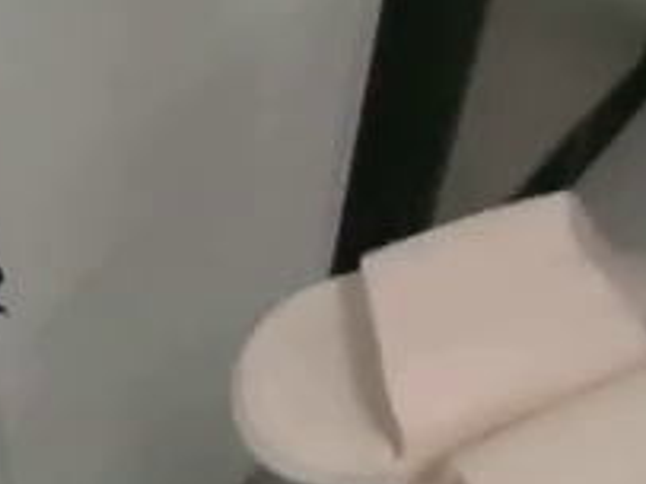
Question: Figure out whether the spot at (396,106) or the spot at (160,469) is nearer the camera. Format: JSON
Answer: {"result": "spot at (160,469)"}

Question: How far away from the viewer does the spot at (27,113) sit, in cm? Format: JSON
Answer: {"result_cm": 36.9}

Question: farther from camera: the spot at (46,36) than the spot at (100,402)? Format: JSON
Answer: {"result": false}

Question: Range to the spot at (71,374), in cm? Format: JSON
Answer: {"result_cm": 44.5}

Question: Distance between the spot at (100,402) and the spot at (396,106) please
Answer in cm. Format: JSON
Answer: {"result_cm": 29.5}

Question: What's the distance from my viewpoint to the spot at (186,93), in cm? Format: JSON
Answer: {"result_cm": 44.7}

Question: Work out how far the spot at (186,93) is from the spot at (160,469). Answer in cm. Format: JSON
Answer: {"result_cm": 21.2}

